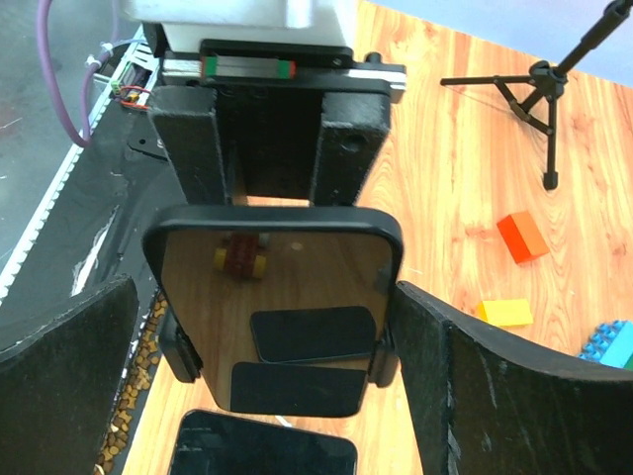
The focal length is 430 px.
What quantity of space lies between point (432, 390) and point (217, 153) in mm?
95

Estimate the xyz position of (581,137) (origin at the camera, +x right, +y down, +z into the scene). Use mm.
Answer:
(348, -133, 590)

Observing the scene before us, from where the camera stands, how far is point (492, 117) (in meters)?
0.564

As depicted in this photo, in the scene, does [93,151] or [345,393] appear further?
[93,151]

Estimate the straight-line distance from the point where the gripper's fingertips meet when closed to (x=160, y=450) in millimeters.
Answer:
249

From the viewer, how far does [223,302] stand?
0.413 ft

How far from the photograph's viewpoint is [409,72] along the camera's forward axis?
561 millimetres

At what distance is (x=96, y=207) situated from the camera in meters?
0.379

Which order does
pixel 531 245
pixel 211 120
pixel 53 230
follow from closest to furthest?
pixel 211 120, pixel 53 230, pixel 531 245

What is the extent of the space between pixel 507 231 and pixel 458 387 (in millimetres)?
428

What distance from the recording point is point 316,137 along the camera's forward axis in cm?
15.0

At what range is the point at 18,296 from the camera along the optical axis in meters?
0.332

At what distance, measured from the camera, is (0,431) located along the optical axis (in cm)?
7.4

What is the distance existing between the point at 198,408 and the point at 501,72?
0.574 metres

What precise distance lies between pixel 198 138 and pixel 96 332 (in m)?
0.066

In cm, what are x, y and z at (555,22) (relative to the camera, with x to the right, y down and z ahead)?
(34.4, -31.2, 64.1)

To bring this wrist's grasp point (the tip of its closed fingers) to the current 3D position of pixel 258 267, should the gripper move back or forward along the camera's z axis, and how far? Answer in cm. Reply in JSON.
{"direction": "back", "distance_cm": 3.3}

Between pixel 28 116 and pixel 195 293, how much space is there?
0.397 metres

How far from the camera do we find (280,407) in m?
0.170

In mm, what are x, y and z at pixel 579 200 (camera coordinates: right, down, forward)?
(316, -45, 541)

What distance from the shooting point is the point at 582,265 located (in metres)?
0.500

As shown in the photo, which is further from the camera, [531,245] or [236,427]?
[531,245]

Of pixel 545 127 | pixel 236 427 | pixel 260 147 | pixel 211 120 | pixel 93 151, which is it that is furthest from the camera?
pixel 545 127

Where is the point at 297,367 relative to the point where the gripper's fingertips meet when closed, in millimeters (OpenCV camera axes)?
(12, 29, 2)

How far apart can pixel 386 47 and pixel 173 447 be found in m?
0.525

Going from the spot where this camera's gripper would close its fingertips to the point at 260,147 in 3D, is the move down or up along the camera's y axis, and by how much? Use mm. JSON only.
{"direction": "up", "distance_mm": 50}

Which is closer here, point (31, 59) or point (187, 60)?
point (187, 60)
